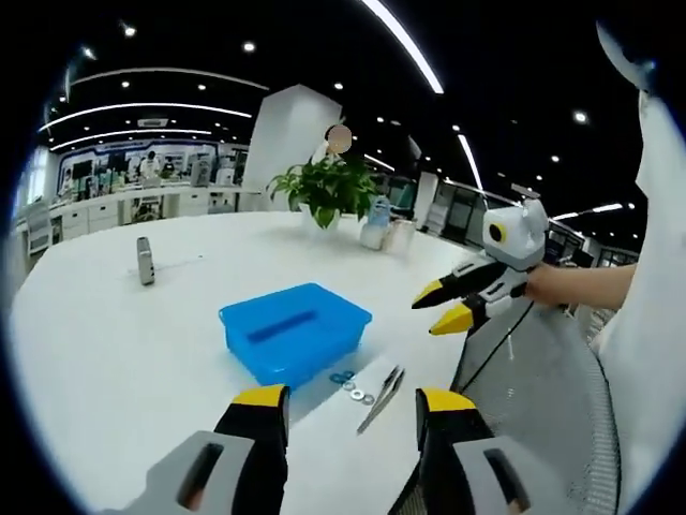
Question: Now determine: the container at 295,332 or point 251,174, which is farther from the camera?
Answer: Point 251,174

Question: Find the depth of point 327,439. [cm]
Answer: About 17.2 centimeters

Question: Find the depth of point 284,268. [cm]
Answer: About 51.6 centimeters

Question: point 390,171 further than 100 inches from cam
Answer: Yes

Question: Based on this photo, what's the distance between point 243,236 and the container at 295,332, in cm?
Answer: About 51.7 centimeters

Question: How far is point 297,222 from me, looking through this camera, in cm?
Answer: About 105.0 centimeters

